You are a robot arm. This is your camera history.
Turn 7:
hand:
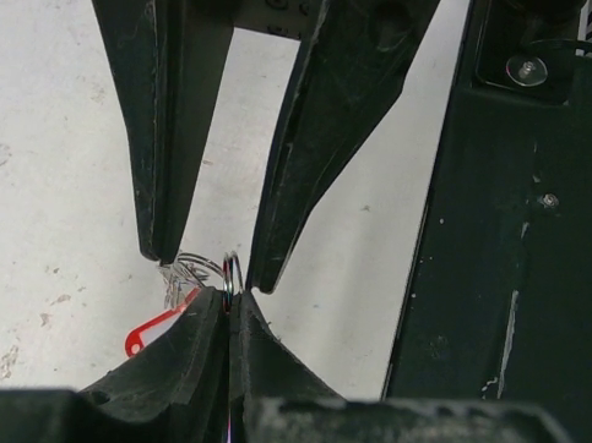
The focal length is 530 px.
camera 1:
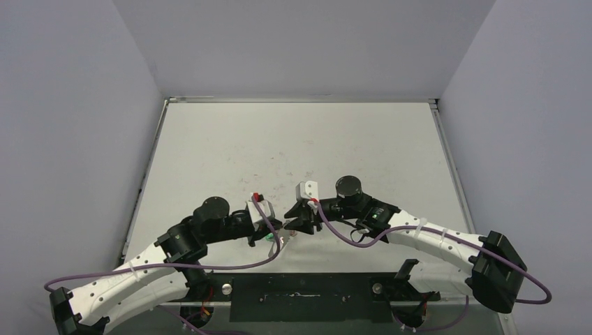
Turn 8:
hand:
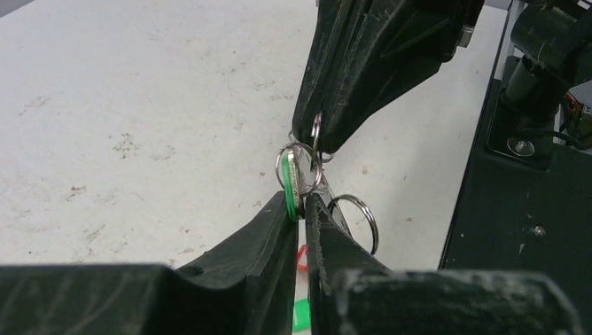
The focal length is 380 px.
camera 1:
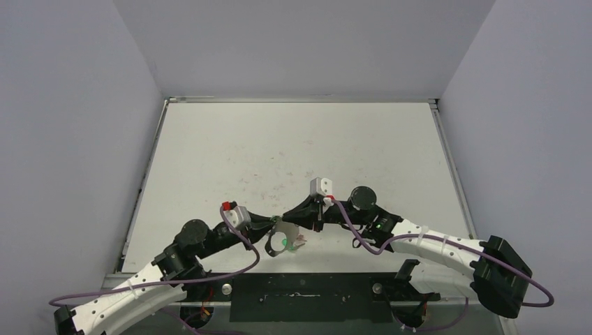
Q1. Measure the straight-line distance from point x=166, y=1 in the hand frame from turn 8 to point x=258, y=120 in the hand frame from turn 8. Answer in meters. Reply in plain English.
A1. The distance of point x=166, y=1 in the hand frame from turn 8 from point x=258, y=120 in the hand frame from turn 8 is about 0.321 m.

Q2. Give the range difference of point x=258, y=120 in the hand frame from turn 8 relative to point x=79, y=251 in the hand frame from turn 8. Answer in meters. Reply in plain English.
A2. Along the depth axis, point x=258, y=120 in the hand frame from turn 8 lies beyond point x=79, y=251 in the hand frame from turn 8 by 0.102 m.

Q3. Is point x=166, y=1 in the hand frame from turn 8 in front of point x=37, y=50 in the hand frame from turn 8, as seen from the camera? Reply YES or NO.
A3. NO

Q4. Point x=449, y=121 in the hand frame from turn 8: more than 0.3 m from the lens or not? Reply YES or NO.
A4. YES

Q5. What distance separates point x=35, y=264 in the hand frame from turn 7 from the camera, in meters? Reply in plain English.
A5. In camera coordinates, point x=35, y=264 in the hand frame from turn 7 has a depth of 0.339 m.

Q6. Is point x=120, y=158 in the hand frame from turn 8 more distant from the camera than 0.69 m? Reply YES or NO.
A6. NO

